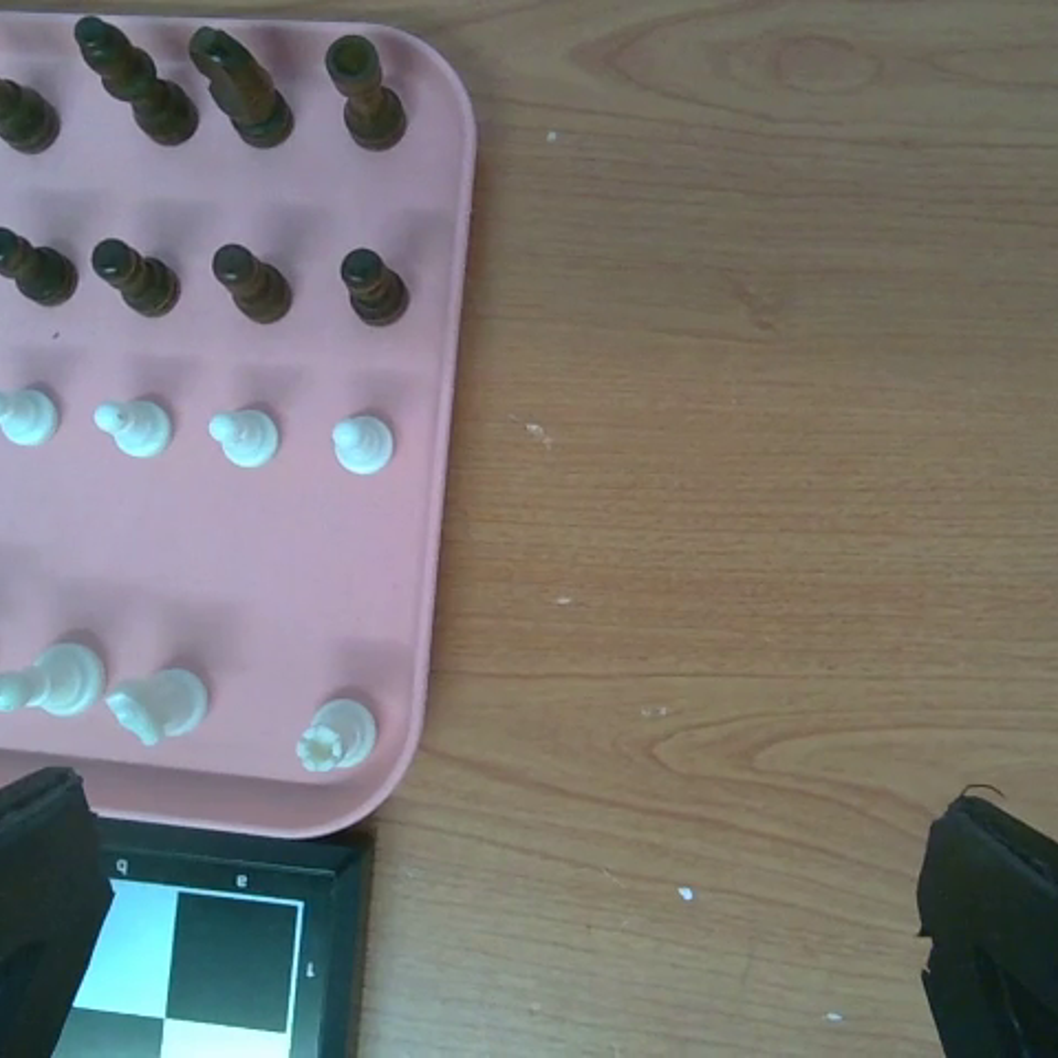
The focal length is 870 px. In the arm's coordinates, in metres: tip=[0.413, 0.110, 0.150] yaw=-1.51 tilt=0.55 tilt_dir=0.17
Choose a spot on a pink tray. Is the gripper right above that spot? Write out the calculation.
Pink tray: pixel (278, 578)
Going straight down, the gripper lands at: (555, 706)
Gap right in the image ≈ -0.076 m
Gap up in the image ≈ 0.033 m
Image right, in the arm's axes = (cos(yaw), sin(yaw)) = (cos(-1.51), sin(-1.51)) = (0.061, -0.998)
Image up, in the arm's axes = (-sin(yaw), cos(yaw)) = (0.998, 0.061)
Move = gap right × image right + gap up × image up = -0.076 × (0.061, -0.998) + 0.033 × (0.998, 0.061) = (0.028, 0.078) m
Target = tip + move = (0.413, 0.110) + (0.028, 0.078) = (0.441, 0.188) m
Length of the move = √(0.028² + 0.078²) = 0.083 m
Lined up (within 0.02 m)? 0.083 ≥ 0.02, so no
